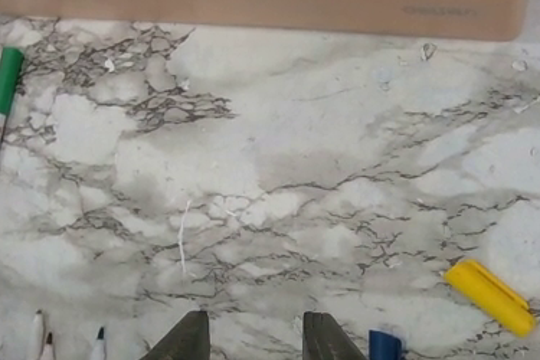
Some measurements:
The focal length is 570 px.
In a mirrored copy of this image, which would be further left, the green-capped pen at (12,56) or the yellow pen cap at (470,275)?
the yellow pen cap
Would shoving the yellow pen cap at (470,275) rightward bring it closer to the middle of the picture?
no
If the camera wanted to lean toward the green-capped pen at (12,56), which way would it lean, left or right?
left
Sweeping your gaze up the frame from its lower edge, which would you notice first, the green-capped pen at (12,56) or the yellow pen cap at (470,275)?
the yellow pen cap
